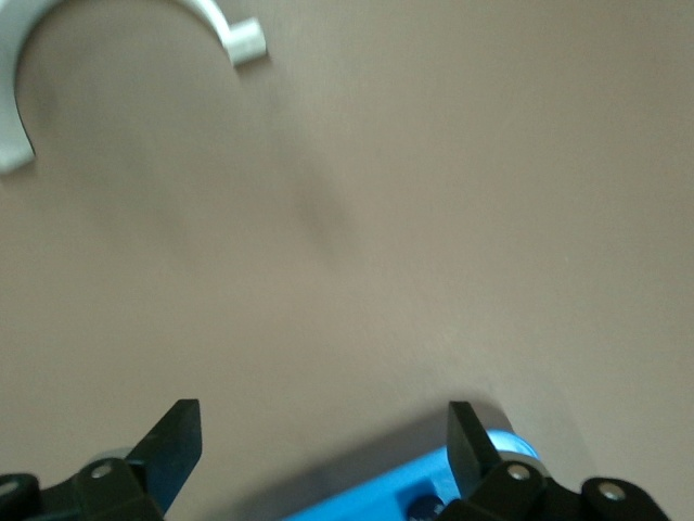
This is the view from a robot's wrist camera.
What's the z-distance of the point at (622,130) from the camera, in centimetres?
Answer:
Along the camera's viewing axis, the point at (622,130) is 29.4 centimetres out.
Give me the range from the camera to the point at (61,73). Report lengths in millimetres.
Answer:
The point at (61,73) sits 276 millimetres from the camera.
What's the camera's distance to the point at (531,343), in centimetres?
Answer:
The estimated depth of the point at (531,343) from the camera is 30.7 centimetres.
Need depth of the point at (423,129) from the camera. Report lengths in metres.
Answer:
The range from the camera to the point at (423,129) is 0.288 metres.
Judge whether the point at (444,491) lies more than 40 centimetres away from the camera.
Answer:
No.
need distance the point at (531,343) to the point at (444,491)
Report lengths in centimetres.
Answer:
The point at (531,343) and the point at (444,491) sit about 13.0 centimetres from each other.
